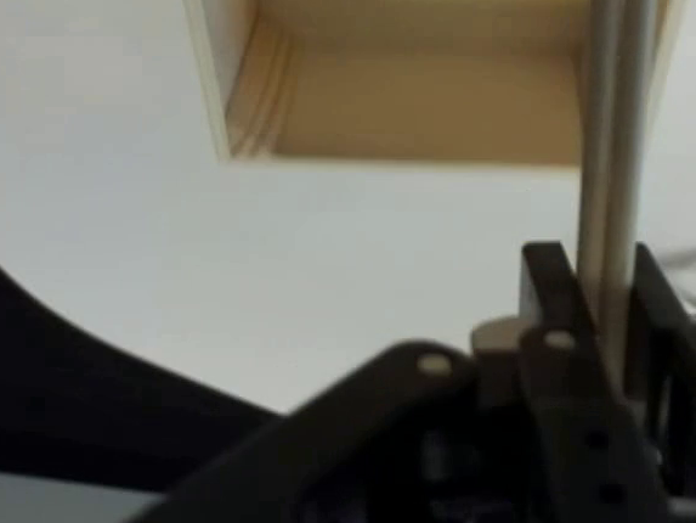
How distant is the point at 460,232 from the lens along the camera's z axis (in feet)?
1.255

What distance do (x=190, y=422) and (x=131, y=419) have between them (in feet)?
0.418

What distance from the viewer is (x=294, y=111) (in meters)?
0.282

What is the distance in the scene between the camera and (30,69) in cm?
32.7

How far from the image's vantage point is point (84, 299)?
0.439m

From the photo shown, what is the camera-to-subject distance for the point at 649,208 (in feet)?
1.188

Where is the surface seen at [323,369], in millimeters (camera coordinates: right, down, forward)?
(-12, 56, 477)

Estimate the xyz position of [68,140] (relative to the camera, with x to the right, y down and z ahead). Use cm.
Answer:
(-10.8, -4.8, 35.4)

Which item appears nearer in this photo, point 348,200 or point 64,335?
point 348,200

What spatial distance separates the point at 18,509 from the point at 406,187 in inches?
74.87

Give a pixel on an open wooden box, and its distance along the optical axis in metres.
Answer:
(416, 110), 0.282 metres

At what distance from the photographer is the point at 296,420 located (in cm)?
11.1

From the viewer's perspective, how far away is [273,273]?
1.356ft

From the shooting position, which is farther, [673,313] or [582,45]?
[582,45]

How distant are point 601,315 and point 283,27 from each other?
0.607 feet

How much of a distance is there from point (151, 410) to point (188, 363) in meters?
1.585

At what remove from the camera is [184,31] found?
0.309 metres

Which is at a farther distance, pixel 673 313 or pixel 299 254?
pixel 299 254
